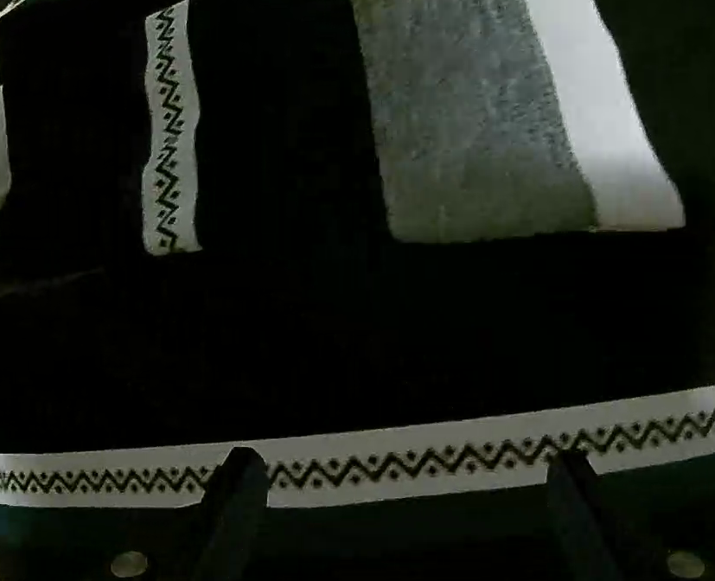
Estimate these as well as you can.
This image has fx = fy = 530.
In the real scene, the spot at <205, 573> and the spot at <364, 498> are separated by 0.088 meters, point to point.
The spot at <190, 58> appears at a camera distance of 0.200 meters.
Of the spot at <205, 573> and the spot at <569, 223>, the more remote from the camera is the spot at <569, 223>.
